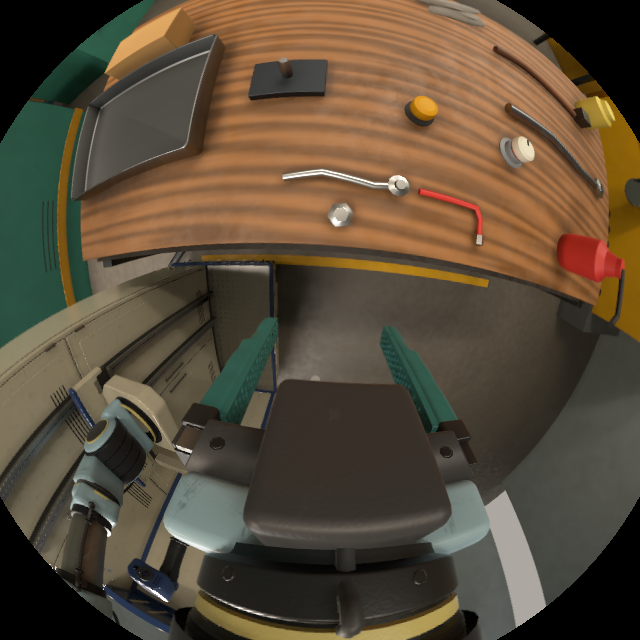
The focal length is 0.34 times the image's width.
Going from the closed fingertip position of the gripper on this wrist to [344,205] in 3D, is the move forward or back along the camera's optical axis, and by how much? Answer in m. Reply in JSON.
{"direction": "forward", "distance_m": 0.133}

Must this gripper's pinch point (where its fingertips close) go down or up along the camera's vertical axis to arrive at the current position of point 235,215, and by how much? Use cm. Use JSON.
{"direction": "up", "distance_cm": 18.5}

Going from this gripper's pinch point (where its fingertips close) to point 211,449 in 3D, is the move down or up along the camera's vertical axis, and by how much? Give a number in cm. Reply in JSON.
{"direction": "down", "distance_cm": 2.7}

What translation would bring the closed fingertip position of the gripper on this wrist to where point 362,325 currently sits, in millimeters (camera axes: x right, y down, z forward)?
(235, 22, 1074)

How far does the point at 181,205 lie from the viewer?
312 millimetres

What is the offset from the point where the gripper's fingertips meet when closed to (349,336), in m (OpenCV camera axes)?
(0.164, 0.087, 1.103)

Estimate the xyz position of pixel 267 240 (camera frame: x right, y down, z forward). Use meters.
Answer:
(-0.086, -0.131, 0.340)

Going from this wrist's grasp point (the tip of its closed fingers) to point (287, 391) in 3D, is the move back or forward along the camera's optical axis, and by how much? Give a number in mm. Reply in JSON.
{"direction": "back", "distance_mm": 123}

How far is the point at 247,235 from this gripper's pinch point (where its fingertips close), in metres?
0.260

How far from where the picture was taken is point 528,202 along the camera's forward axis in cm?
27.0

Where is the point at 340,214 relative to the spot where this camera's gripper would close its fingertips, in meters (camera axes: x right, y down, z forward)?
(0.023, -0.168, 0.136)

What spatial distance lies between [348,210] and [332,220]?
2.9cm

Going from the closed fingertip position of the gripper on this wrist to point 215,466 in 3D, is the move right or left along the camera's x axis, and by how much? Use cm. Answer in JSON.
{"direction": "left", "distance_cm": 3.5}

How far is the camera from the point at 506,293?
111.8 cm

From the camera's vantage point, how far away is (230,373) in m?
0.097

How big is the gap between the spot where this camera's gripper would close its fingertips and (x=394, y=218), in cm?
25.6

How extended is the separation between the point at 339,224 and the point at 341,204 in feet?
0.105

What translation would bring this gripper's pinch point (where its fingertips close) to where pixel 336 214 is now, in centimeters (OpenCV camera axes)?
(1.7, -16.8, 13.6)

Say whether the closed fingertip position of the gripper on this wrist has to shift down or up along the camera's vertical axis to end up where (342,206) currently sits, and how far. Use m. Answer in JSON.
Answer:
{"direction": "up", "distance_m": 0.180}

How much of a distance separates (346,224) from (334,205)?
3.5 cm
